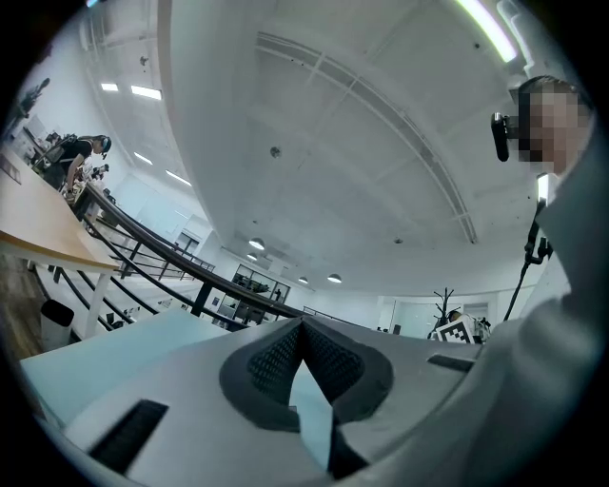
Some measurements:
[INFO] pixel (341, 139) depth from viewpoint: 2.130 metres
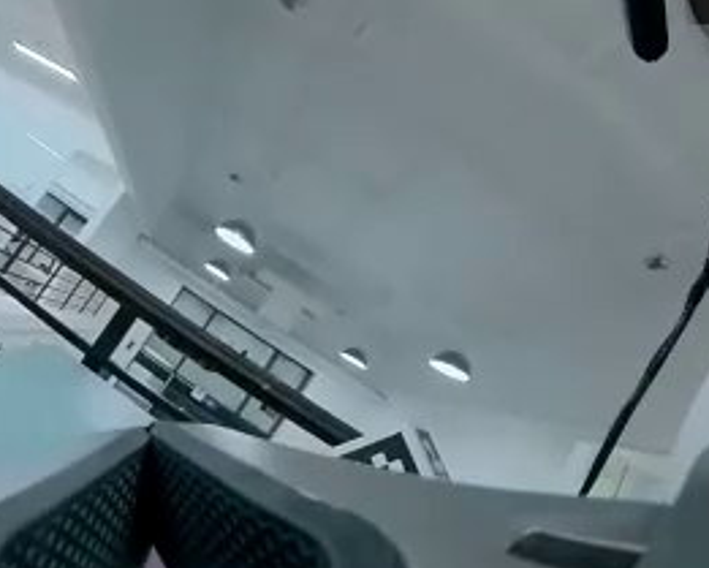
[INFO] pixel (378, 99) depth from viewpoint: 3.520 metres
